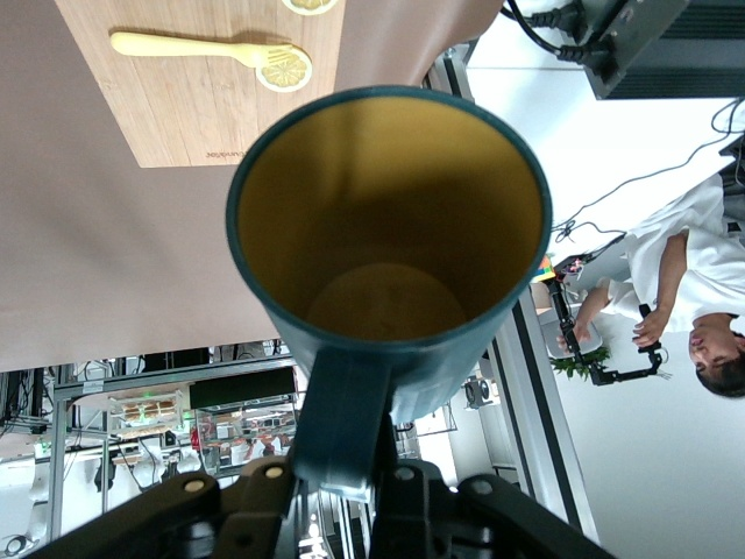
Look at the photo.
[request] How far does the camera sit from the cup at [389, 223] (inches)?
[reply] 7.1 in
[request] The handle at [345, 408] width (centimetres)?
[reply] 1.9 cm
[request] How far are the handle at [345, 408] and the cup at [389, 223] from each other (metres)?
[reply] 0.092 m
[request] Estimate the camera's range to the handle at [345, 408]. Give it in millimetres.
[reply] 106 mm
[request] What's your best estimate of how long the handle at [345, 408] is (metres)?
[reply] 0.031 m
